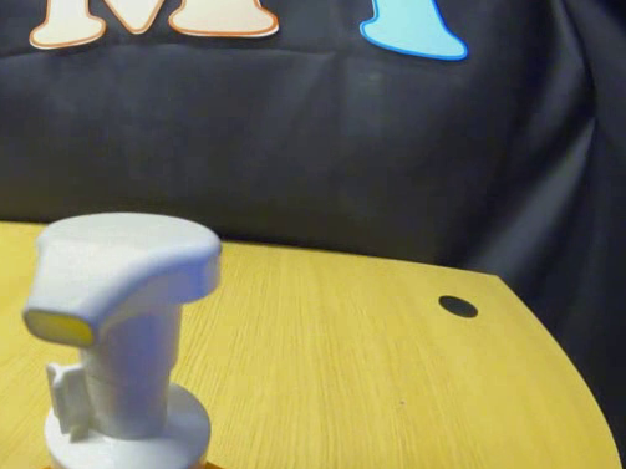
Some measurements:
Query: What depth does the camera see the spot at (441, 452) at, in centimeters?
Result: Around 25.3 centimeters
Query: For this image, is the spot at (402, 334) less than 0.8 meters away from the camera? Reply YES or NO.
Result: YES
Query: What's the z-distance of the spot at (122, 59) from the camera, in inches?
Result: Around 20.1 inches
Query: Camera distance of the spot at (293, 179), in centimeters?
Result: Around 59.7 centimeters
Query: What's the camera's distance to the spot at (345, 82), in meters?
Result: Around 0.564 meters
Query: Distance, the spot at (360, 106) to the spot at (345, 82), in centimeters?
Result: Around 4.4 centimeters
